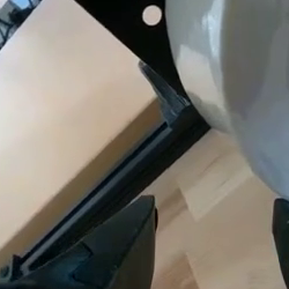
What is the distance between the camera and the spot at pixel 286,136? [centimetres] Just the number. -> 9.5
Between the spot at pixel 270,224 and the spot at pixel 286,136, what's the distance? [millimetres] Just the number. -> 90
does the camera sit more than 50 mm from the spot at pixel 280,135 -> yes
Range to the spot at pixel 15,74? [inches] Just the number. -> 28.0
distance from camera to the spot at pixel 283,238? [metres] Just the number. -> 0.091
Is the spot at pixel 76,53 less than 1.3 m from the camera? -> yes
